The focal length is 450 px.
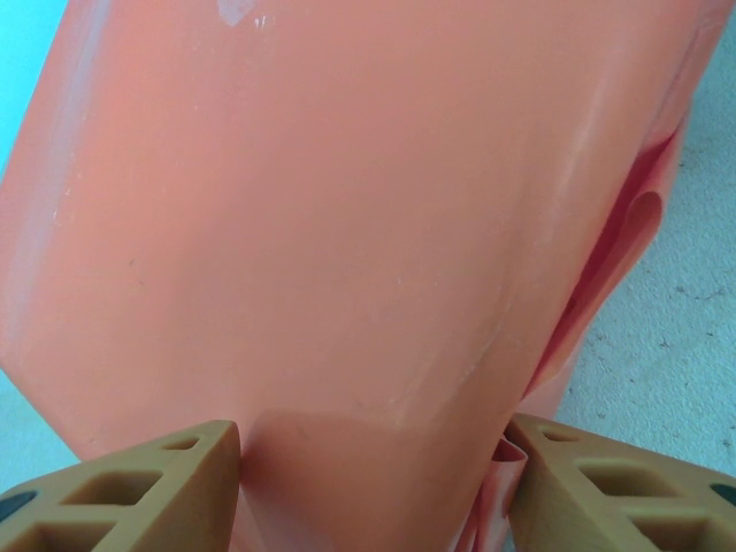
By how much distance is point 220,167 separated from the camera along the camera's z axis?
0.340 ft

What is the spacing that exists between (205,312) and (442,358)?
5.8cm

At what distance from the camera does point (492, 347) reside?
0.066 m

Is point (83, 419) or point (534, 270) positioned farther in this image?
point (83, 419)

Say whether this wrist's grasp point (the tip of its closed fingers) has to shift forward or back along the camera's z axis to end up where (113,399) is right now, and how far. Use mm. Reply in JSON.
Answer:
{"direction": "forward", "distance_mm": 23}

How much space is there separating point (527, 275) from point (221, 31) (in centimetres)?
9.4

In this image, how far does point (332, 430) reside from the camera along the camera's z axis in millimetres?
79

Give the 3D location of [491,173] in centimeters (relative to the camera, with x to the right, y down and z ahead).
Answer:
(2.0, -1.5, 6.8)

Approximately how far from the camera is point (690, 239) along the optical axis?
0.383 ft

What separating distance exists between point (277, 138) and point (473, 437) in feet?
0.225

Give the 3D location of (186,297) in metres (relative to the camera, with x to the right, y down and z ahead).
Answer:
(-0.042, 0.006, 0.106)

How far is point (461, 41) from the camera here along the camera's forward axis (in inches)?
2.84

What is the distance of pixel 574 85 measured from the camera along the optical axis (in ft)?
0.204

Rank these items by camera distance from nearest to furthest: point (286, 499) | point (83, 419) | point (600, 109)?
point (600, 109), point (286, 499), point (83, 419)

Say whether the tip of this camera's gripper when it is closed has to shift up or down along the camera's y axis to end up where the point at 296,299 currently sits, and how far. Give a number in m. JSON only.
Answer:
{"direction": "up", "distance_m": 0.029}

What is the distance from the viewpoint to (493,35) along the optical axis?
0.227ft

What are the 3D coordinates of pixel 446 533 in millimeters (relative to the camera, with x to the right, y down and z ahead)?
(13, 41, 71)

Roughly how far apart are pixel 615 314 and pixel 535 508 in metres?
0.069

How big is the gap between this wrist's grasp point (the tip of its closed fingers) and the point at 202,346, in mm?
42

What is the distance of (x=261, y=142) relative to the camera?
3.81 inches

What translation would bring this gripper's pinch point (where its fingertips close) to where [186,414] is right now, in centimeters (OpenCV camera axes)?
(-4.1, -0.2, 0.8)

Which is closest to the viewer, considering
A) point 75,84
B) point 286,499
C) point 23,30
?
point 286,499

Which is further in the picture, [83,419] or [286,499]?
[83,419]

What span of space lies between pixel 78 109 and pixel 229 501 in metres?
0.132

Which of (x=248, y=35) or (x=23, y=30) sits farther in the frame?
(x=23, y=30)

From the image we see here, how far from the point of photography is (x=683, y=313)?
0.379 ft

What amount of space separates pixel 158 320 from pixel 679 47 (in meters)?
0.115
